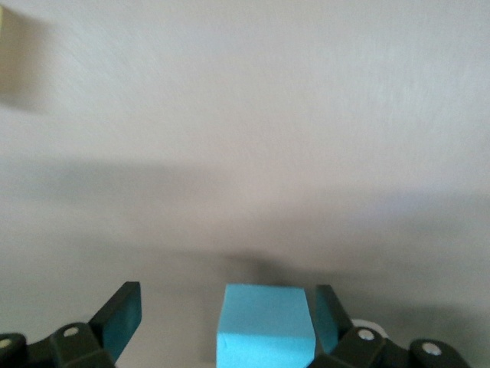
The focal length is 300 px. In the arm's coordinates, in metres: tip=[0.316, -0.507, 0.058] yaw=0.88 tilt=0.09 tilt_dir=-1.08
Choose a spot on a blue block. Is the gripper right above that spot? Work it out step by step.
Blue block: at (266, 331)
Where the gripper would land: (236, 254)
Offset right in the picture: about 0.021 m
Offset up in the picture: about -0.030 m
Picture right, in the arm's axes = (cos(yaw), sin(yaw)) = (cos(0.88), sin(0.88)) = (0.637, 0.771)
Picture up, in the arm's axes = (-sin(yaw), cos(yaw)) = (-0.771, 0.637)
Move = offset right * picture right + offset up * picture up = 0.021 * (0.637, 0.771) + (-0.030) * (-0.771, 0.637) = (0.037, -0.003) m
Target = tip + move = (0.316, -0.507) + (0.037, -0.003) = (0.353, -0.510) m
Length of the move = sqrt(0.037^2 + (-0.003)^2) = 0.037 m
Lined up (within 0.02 m)? 0.037 >= 0.02, so no
